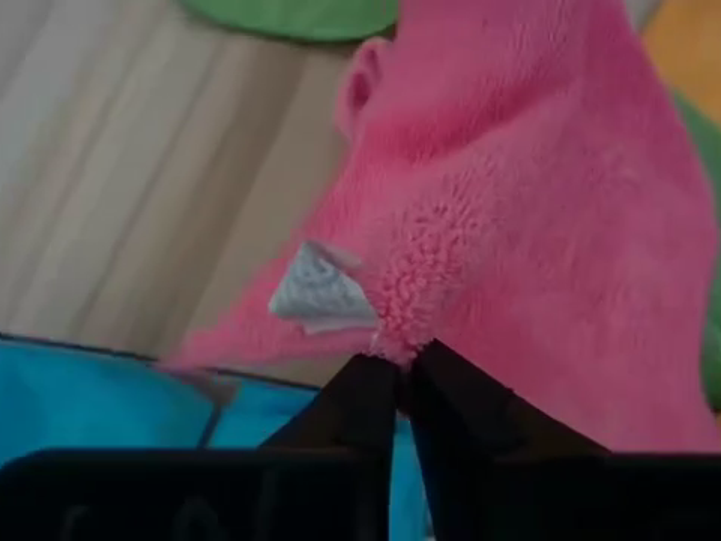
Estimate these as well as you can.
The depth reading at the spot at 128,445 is 7.5 inches.
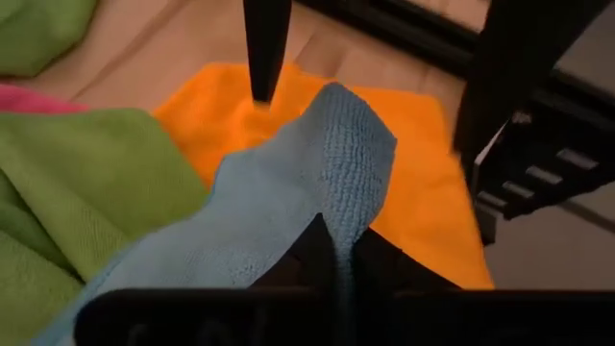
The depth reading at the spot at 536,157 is 15.8 inches.
